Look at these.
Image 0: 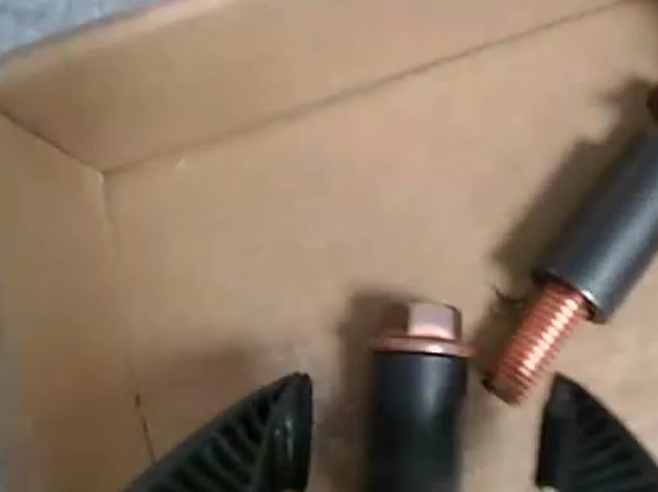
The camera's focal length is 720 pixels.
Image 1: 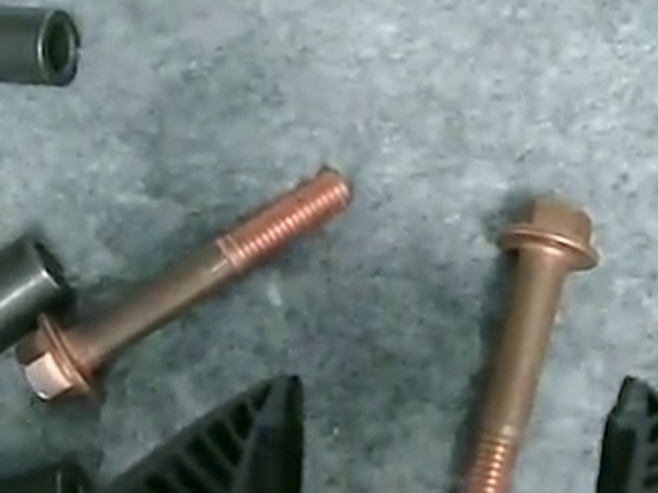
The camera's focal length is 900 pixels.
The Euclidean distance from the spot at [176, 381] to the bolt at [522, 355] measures 2.7 inches.
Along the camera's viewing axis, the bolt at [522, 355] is 6.6 inches out.
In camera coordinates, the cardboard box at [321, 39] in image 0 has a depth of 5.2 inches.
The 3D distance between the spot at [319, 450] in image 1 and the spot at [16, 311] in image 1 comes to 2.6 inches.
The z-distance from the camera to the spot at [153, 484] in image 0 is 3.7 inches.
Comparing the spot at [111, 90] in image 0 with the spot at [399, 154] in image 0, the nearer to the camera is the spot at [111, 90] in image 0.
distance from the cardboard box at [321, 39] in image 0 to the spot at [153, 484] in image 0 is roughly 3.2 inches
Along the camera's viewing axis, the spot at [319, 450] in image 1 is 6.8 inches out.
